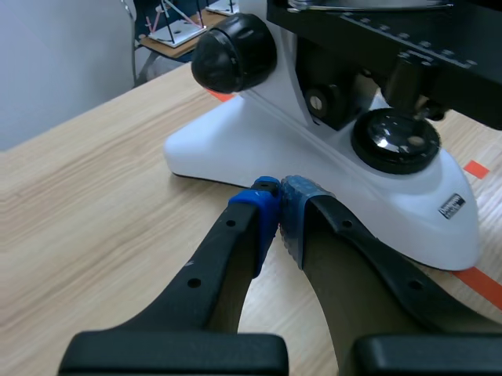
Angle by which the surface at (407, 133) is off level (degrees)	4
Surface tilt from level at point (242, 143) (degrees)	23
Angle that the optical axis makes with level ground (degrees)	52
